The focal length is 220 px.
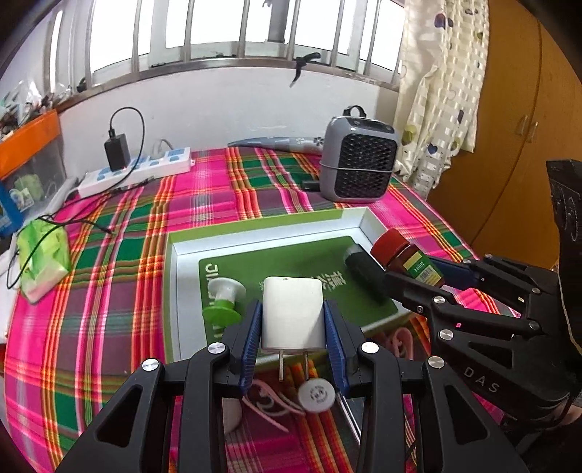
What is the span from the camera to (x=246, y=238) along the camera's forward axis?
244mm

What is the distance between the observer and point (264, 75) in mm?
462

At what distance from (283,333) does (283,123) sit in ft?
2.054

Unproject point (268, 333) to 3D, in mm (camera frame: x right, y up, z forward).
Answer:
(-11, -41, 101)

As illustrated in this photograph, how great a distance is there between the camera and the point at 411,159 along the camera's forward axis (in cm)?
58.5

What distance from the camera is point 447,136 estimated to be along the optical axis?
66.9cm

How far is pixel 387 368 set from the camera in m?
0.063

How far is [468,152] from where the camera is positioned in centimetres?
69.1

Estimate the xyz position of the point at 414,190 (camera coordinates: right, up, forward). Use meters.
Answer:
(0.578, 0.266, 0.905)

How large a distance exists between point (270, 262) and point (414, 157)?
0.615 metres

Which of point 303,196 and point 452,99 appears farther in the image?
point 452,99

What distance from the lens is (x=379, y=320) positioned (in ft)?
0.650

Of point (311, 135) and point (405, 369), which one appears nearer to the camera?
point (405, 369)

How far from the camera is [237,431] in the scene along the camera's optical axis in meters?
0.120

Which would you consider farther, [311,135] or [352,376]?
[311,135]

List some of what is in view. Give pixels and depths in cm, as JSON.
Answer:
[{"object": "white plug charger", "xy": [293, 312], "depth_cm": 10.8}, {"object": "black cylinder", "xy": [363, 269], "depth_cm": 21.5}, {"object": "green-and-white box", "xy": [262, 237], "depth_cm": 25.0}, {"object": "green-and-white spool", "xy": [223, 298], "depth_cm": 17.1}, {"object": "bottle", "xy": [409, 256], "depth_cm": 13.4}, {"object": "white round cap", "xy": [316, 394], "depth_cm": 13.3}]

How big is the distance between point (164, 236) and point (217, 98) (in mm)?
428

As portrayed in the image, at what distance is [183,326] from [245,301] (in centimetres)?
6.3
